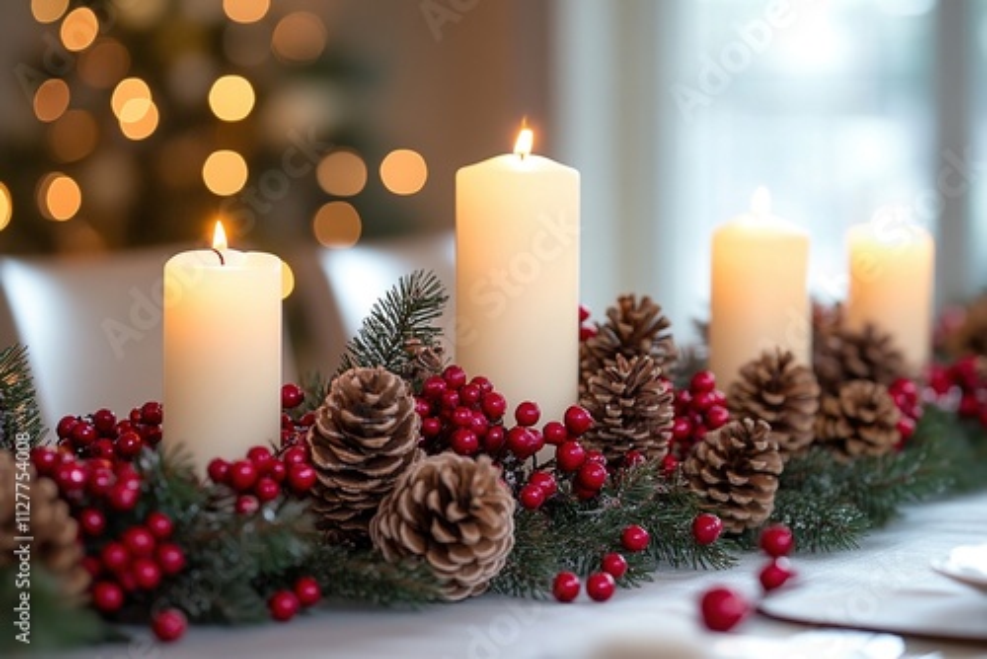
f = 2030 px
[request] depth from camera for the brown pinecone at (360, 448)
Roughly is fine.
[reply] about 1.08 m
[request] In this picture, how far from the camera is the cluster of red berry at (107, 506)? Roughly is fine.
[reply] about 1.00 m
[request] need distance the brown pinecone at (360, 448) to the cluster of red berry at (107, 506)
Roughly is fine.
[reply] about 0.14 m
